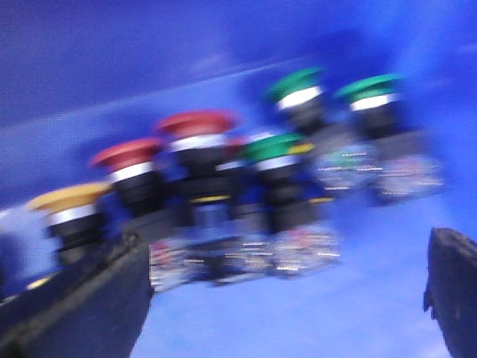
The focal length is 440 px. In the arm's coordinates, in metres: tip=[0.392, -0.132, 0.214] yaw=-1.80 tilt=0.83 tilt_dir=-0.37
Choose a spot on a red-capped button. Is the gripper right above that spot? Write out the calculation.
Red-capped button: pixel (131, 153)
Where the gripper would land: (235, 331)
Offset right in the picture ≈ -0.058 m
Offset up in the picture ≈ 0.070 m
Picture right, in the arm's axes = (cos(yaw), sin(yaw)) = (cos(-1.80), sin(-1.80)) = (-0.227, -0.974)
Picture up, in the arm's axes = (-sin(yaw), cos(yaw)) = (0.974, -0.227)
Move = offset right · picture right + offset up · picture up = -0.058 · (-0.227, -0.974) + 0.070 · (0.974, -0.227) = (0.081, 0.041) m
Goal = tip + move = (0.392, -0.132) + (0.081, 0.041) = (0.473, -0.091) m
Distance to move = √(0.081² + 0.041²) = 0.091 m
Lined up (within 0.02 m)? 0.091 ≥ 0.02, so no
